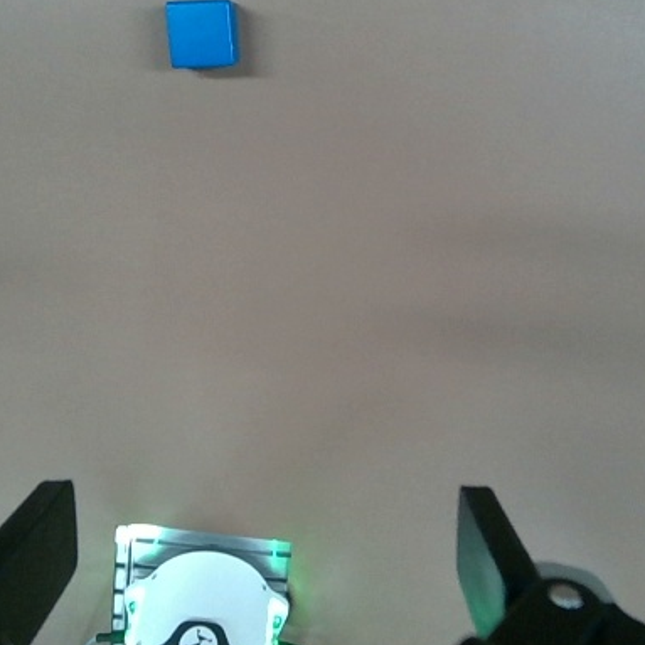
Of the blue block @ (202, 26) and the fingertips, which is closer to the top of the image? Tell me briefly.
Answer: The blue block @ (202, 26) is closer to the top edge than the fingertips.
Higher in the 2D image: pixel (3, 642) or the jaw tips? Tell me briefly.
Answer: In the 2D image, the jaw tips appear higher than pixel (3, 642).
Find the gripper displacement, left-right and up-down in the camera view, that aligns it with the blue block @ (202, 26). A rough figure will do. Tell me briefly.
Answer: Translate 3 inches to the left and 8 inches up.
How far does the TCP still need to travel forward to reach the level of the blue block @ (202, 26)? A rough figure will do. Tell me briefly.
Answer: About 14 inches, forward only.
